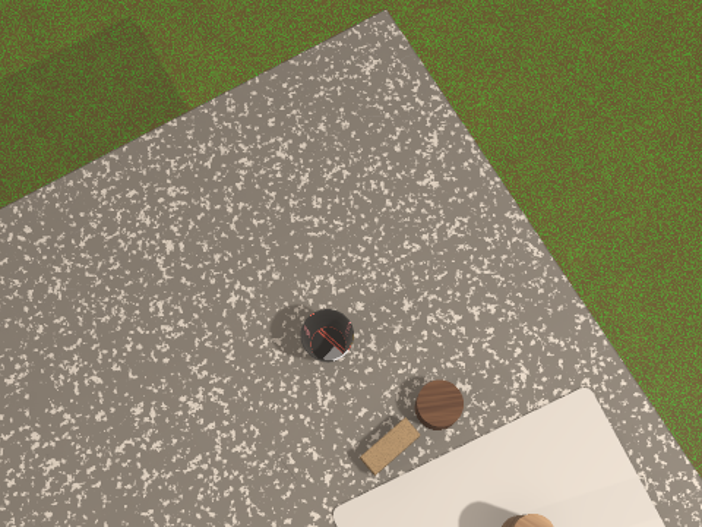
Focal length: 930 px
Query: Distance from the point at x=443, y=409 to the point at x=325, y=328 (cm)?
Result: 13.7 cm.
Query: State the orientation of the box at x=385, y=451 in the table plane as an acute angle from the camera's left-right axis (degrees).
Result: 40 deg.
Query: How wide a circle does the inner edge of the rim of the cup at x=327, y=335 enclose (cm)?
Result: 4.6 cm.
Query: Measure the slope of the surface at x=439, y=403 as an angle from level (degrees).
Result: 0 deg.
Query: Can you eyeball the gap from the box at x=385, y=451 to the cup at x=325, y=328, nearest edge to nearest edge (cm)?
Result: 7.8 cm.
